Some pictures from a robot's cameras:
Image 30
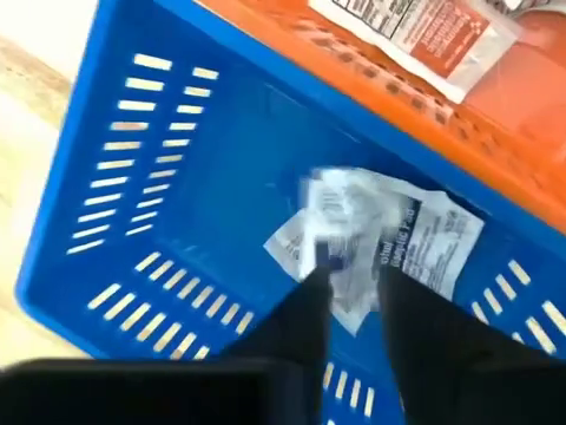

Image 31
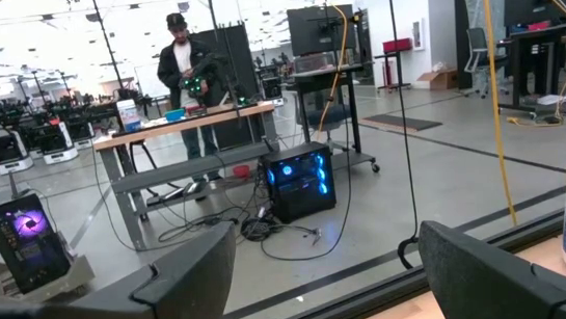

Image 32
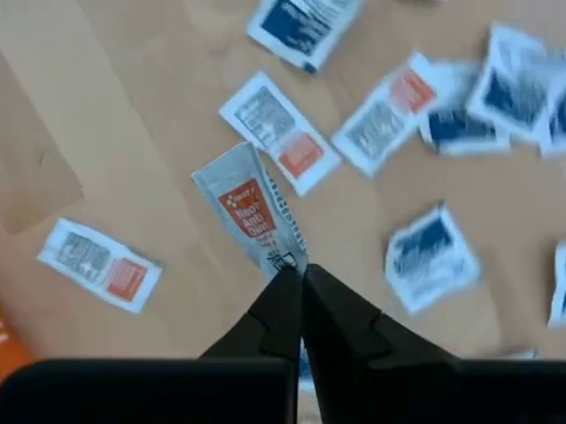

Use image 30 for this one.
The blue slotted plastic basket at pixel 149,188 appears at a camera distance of 15.1 cm.
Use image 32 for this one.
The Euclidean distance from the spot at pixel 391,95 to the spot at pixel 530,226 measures 10.6 cm.
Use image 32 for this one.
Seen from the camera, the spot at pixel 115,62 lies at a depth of 19.2 cm.
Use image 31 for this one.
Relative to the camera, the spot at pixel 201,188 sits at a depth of 260.3 cm.
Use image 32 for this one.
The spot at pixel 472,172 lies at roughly 21.2 cm from the camera.
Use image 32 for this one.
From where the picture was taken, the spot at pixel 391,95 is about 20.3 cm away.
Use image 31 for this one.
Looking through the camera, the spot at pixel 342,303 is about 34.0 cm away.
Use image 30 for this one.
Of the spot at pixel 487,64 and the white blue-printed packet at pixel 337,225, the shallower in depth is the spot at pixel 487,64.
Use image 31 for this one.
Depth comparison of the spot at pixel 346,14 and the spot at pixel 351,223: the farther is the spot at pixel 346,14.
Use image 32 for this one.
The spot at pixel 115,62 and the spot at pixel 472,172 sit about 19.8 cm from each other.
